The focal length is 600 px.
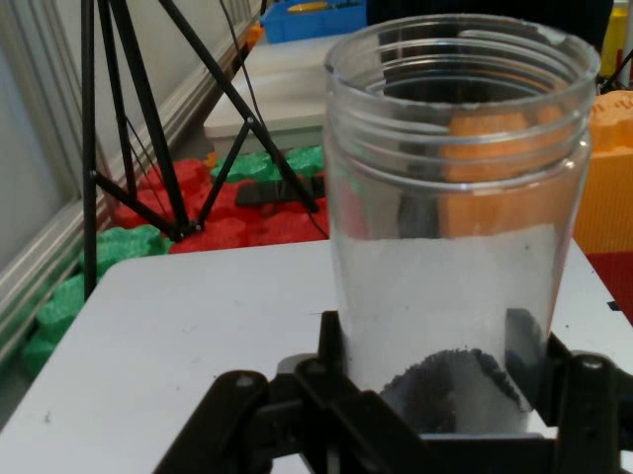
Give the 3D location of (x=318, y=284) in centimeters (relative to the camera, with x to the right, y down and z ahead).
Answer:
(0.3, 5.8, 72.3)

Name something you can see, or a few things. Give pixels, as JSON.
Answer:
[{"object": "little dark grain", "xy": [450, 379]}]

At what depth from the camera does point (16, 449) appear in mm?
546

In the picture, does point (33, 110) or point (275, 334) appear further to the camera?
point (33, 110)

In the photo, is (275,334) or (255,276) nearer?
(275,334)

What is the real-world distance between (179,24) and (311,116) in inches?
18.65

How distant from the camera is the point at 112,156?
1.247 metres

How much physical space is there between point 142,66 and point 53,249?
330 millimetres

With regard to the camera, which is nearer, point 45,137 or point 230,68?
point 45,137

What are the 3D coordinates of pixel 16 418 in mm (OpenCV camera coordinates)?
(-290, 176, 584)

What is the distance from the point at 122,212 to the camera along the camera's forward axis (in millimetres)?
1116

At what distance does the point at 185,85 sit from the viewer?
187.2cm

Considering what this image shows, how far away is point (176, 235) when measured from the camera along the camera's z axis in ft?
3.202

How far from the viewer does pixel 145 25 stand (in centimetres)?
167.2

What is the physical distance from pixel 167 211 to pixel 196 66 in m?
1.119

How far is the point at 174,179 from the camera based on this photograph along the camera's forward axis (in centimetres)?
95.3

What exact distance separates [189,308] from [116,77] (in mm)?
454

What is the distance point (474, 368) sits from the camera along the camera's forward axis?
142mm
